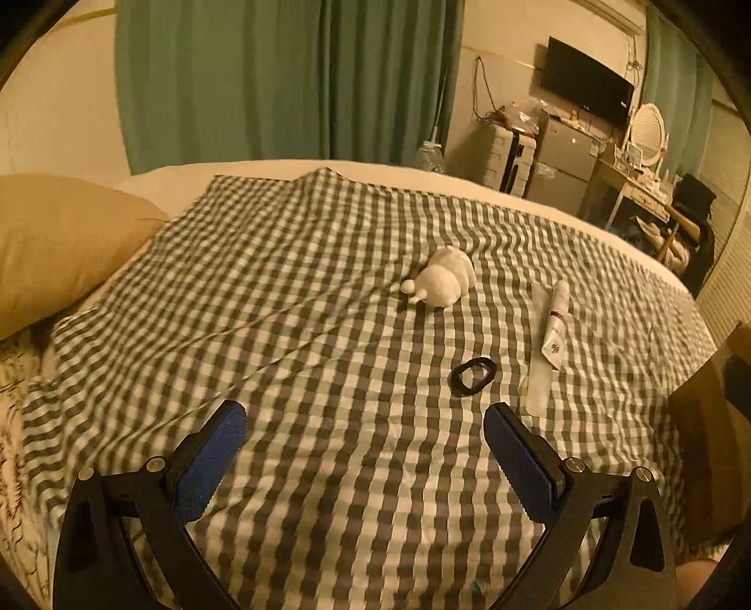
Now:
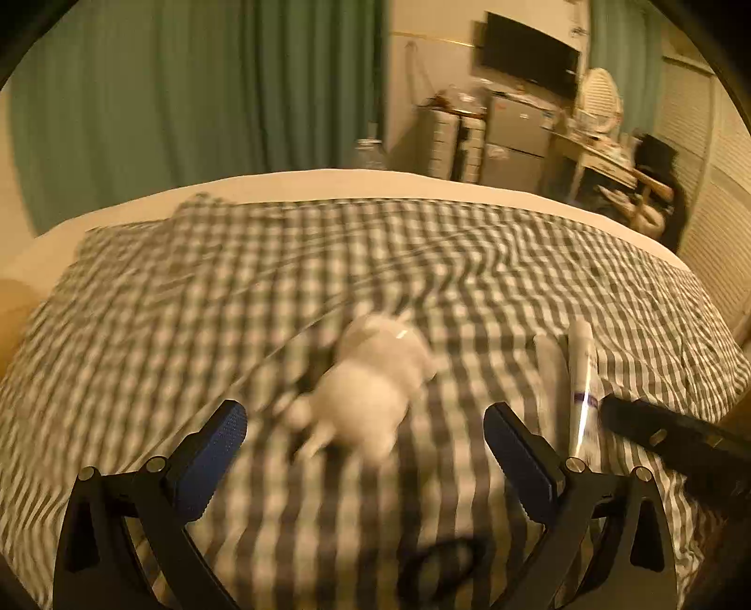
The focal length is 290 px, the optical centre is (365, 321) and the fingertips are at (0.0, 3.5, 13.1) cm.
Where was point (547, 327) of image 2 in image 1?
[541, 283]
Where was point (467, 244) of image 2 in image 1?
[501, 231]
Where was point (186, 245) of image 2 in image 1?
[321, 200]
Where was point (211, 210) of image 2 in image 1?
[338, 181]
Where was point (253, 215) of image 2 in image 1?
[368, 190]
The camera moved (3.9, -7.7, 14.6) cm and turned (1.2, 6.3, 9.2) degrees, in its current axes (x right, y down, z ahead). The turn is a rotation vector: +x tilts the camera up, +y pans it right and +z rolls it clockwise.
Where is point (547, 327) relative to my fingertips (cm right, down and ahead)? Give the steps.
Match in image 1: (541, 283)
Lens distortion: too large to triangulate
Estimated depth ≈ 18.4 cm
Right of the camera ≈ 13.5 cm
Down from the camera ≈ 0.4 cm
From the fingertips = (right, down, depth) - fingertips = (13.5, 0.4, 18.4) - (0.0, 3.5, 13.1) = (13.5, -3.1, 5.3) cm
Between the fingers? no
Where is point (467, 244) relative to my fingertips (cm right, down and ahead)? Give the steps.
Match in image 1: (501, 231)
Lens distortion: too large to triangulate
Estimated depth ≈ 24.3 cm
Right of the camera ≈ 9.3 cm
Down from the camera ≈ -7.0 cm
From the fingertips = (right, down, depth) - fingertips = (9.3, -7.0, 24.3) - (0.0, 3.5, 13.1) = (9.3, -10.5, 11.2) cm
Between the fingers? no
